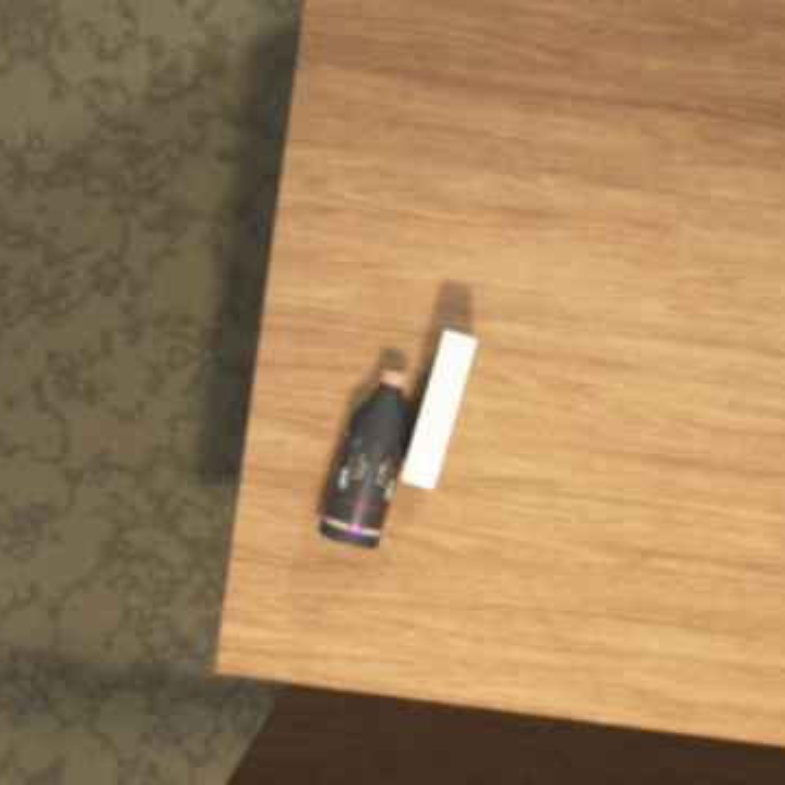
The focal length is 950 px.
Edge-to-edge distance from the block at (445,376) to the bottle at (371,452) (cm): 0.7
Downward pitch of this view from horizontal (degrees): 86
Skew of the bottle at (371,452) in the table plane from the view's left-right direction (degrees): 74
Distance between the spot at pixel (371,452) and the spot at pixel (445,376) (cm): 11.0
